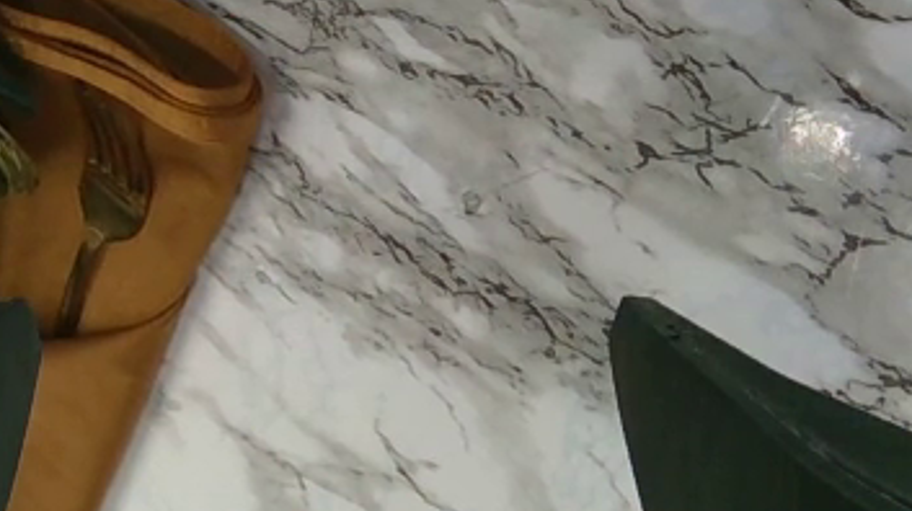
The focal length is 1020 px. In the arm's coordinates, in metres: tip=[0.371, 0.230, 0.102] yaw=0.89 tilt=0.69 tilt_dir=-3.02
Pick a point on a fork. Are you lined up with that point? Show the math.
Fork: at (114, 189)
Going straight down, the gripper lands at: (532, 141)
Gap right in the image ≈ -0.110 m
Gap up in the image ≈ -0.029 m
Image right, in the arm's axes = (cos(yaw), sin(yaw)) = (cos(0.89), sin(0.89)) = (0.629, 0.777)
Image up, in the arm's axes = (-sin(yaw), cos(yaw)) = (-0.777, 0.629)
Move = gap right × image right + gap up × image up = -0.110 × (0.629, 0.777) + (-0.029) × (-0.777, 0.629) = (-0.047, -0.104) m
New position = tip + move = (0.371, 0.230) + (-0.047, -0.104) = (0.324, 0.126) m
Distance to move = √((-0.047)² + (-0.104)²) = 0.114 m
Lined up (within 0.02 m)? 0.114 ≥ 0.02, so no
